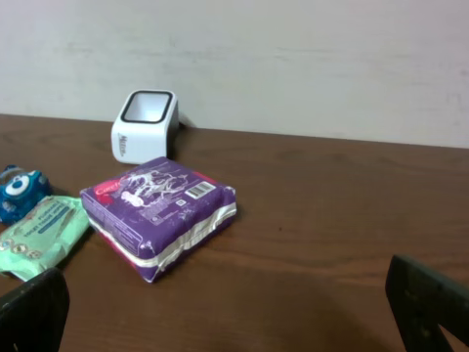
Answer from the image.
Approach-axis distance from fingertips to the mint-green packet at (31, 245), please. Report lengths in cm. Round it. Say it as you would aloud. eighteen centimetres
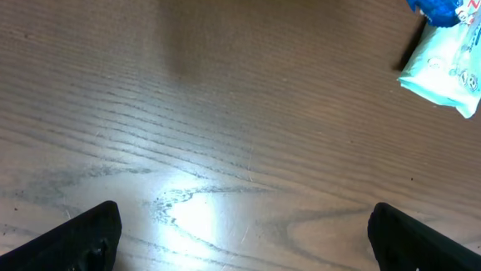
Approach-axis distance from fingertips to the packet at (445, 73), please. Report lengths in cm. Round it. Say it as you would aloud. fourteen centimetres
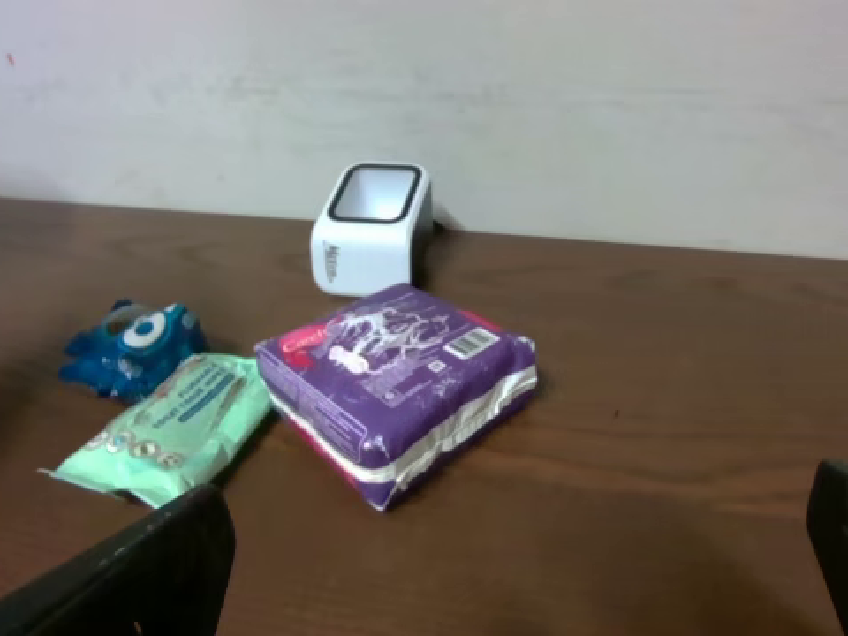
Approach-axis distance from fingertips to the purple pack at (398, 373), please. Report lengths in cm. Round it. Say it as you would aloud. twenty centimetres
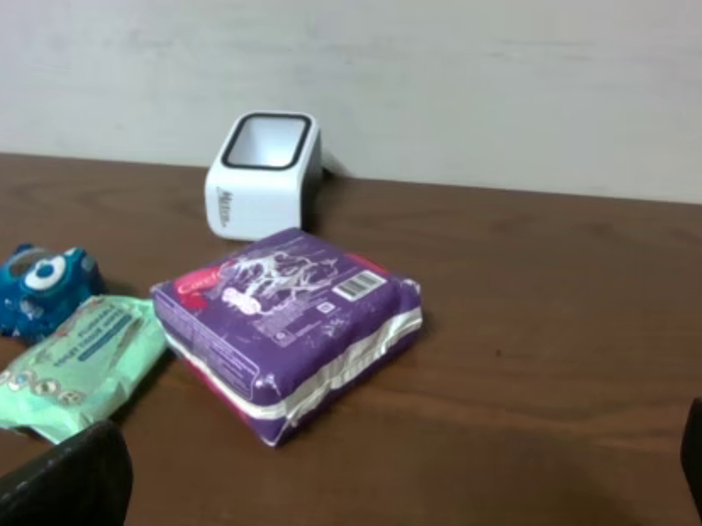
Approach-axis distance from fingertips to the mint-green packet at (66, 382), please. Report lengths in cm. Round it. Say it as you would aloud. eighteen centimetres
